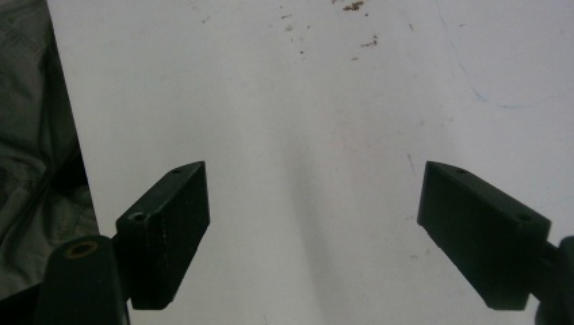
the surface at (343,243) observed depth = 20.9 cm.
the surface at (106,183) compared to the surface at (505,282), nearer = The surface at (505,282).
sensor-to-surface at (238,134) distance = 22.2 cm.
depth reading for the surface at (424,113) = 21.9 cm.
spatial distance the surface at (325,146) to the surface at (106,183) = 16.8 cm.
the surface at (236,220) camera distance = 21.4 cm.
